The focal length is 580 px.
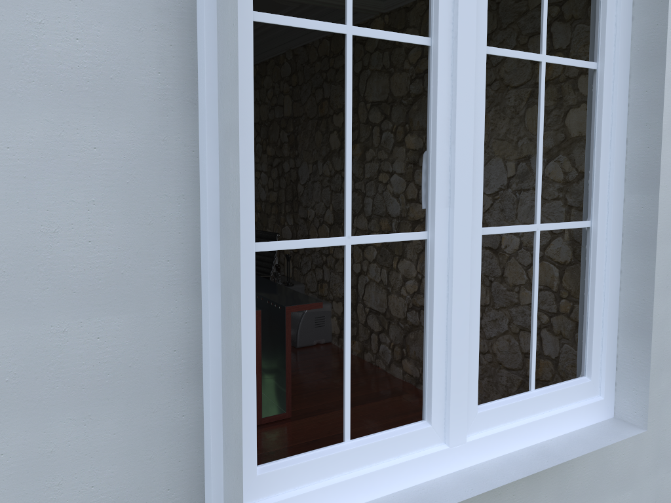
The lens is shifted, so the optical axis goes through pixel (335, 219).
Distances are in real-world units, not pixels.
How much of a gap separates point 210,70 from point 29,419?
0.86m

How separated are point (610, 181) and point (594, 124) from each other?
21 cm

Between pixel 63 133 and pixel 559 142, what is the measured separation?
8.46ft

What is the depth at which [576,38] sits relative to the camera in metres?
2.98

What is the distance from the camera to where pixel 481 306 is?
366 centimetres

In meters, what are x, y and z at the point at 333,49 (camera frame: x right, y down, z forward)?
(-0.02, -1.49, 5.10)

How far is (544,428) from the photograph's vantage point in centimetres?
195

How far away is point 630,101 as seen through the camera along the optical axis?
2035 mm

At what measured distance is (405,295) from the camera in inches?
171

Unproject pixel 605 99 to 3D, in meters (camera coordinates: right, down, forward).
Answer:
(0.93, -0.41, 2.00)

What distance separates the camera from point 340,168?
16.7 feet

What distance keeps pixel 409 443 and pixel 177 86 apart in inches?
45.9

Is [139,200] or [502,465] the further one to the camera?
[502,465]

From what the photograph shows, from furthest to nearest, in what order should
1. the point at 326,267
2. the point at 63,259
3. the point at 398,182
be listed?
the point at 326,267, the point at 398,182, the point at 63,259

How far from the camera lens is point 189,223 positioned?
142cm

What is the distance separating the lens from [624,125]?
2042 mm

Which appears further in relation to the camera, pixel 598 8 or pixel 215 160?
pixel 598 8

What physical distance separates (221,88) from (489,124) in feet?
8.41

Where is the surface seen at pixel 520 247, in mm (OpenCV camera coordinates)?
(1075, 164, 3368)

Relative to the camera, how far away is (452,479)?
171 centimetres

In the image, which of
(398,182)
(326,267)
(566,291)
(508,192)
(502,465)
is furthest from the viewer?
(326,267)

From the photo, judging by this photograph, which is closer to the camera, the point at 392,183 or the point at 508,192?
the point at 508,192

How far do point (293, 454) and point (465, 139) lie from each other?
2.30 m
